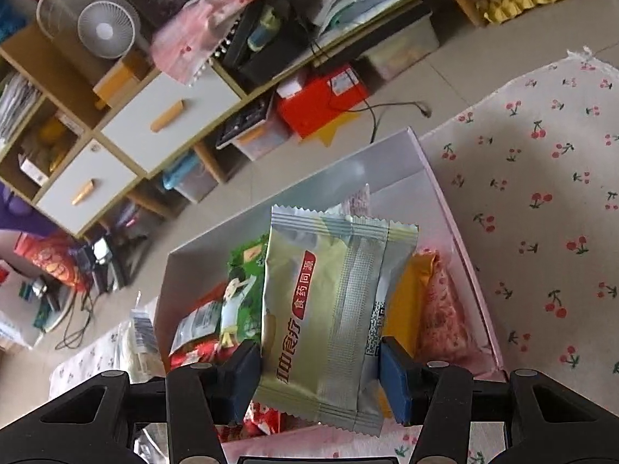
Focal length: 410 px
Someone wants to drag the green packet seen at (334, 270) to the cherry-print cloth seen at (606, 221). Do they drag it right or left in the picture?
right
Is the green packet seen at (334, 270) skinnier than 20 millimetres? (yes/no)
no
